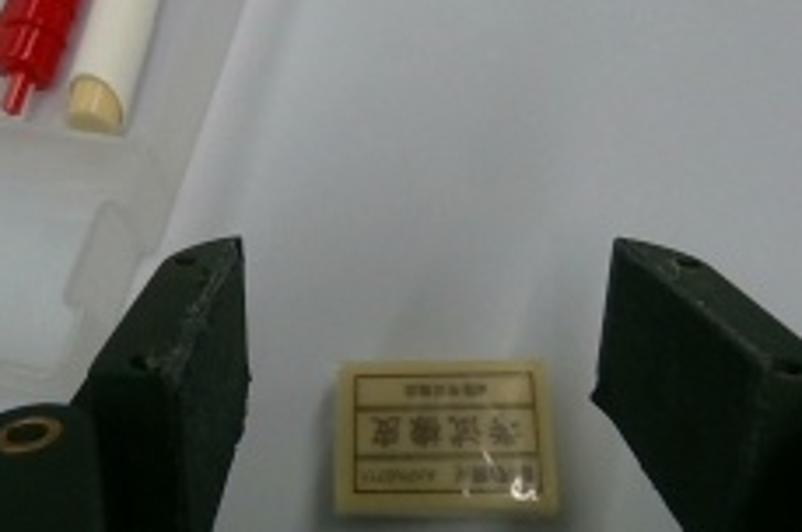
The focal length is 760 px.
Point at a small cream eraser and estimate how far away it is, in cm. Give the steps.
Pixel: (446, 446)
Edge pixels: (337, 439), (551, 439)
Span in pixels = 551 − 337 = 214 px
Physical span ≈ 3.3 cm
Depth = focal length × physical span / span in pixels = 760 × 3.3 / 214 = 11.7 cm
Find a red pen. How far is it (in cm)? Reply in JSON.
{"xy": [33, 22], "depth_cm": 15.5}
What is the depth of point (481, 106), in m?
0.150
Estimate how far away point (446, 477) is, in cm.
11.4
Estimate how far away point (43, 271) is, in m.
0.142
